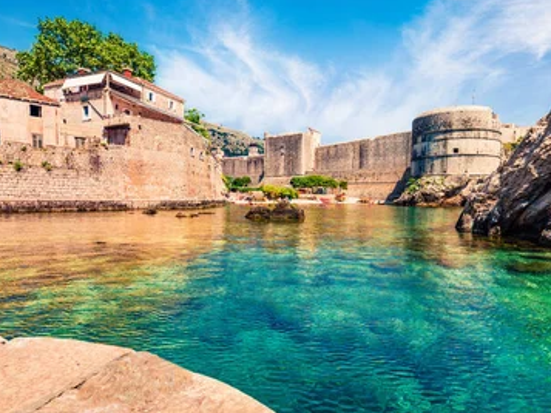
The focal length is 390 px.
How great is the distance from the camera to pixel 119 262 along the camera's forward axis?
8.32 meters

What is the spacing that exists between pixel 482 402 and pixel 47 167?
82.7ft

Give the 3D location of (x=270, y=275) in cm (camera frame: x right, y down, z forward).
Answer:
(-8, 132, 756)

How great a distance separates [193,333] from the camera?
4.56 meters

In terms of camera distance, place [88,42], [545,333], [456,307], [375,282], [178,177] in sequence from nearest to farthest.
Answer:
[545,333] < [456,307] < [375,282] < [178,177] < [88,42]

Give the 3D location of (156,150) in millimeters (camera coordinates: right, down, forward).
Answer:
(-8293, -3970, 27749)

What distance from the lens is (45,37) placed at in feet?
122

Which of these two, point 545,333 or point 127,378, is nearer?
point 127,378

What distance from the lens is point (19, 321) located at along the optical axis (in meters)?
4.77

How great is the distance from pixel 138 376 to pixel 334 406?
5.75 ft

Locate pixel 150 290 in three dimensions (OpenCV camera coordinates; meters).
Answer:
(-1.96, 1.32, 6.26)

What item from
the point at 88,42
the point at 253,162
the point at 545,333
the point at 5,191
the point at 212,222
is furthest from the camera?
the point at 253,162

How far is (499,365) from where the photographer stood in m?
3.77

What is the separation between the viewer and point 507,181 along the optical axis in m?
12.6

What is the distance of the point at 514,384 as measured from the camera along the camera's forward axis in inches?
135

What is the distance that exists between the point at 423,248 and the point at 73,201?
66.4ft

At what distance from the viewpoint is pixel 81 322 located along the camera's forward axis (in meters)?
4.75

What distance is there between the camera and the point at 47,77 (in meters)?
37.6

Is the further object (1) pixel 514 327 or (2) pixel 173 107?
(2) pixel 173 107

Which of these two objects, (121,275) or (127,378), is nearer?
(127,378)

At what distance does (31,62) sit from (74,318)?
41.1 m

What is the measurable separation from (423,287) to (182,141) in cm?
2573

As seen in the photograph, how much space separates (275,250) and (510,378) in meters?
7.21
